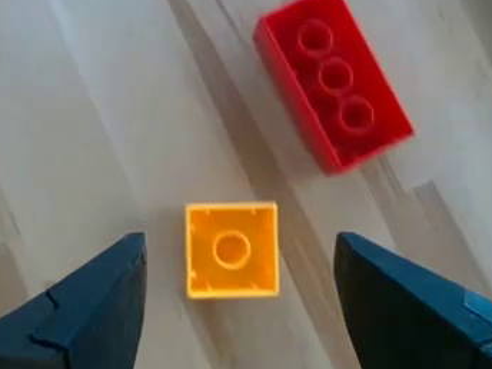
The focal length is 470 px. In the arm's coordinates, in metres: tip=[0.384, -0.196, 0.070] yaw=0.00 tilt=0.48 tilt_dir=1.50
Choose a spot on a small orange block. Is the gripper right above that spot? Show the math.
Small orange block: at (232, 251)
Going straight down, the gripper lands at: (226, 245)
Error right in the picture ≈ 0.002 m
Error up in the picture ≈ -0.002 m
Picture right, in the arm's axes = (cos(yaw), sin(yaw)) = (cos(0.00), sin(0.00)) = (1.000, 0.000)
Picture up, in the arm's axes = (-sin(yaw), cos(yaw)) = (0.000, 1.000)
Move = error right × picture right + error up × picture up = 0.002 × (1.000, 0.000) + (-0.002) × (0.000, 1.000) = (0.002, -0.002) m
Goal = tip + move = (0.384, -0.196) + (0.002, -0.002) = (0.386, -0.198) m
Length of the move = √(0.002² + (-0.002)²) = 0.003 m
Lined up (within 0.02 m)? 0.003 < 0.02, so yes
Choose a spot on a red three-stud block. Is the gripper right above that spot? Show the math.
Red three-stud block: at (335, 75)
Going straight down, the gripper lands at: (226, 245)
Error right in the picture ≈ 0.040 m
Error up in the picture ≈ 0.062 m
Picture right, in the arm's axes = (cos(yaw), sin(yaw)) = (cos(0.00), sin(0.00)) = (1.000, 0.000)
Picture up, in the arm's axes = (-sin(yaw), cos(yaw)) = (0.000, 1.000)
Move = error right × picture right + error up × picture up = 0.040 × (1.000, 0.000) + 0.062 × (0.000, 1.000) = (0.040, 0.062) m
Goal = tip + move = (0.384, -0.196) + (0.040, 0.062) = (0.424, -0.134) m
Length of the move = √(0.040² + 0.062²) = 0.074 m
Lined up (within 0.02 m)? 0.074 ≥ 0.02, so no
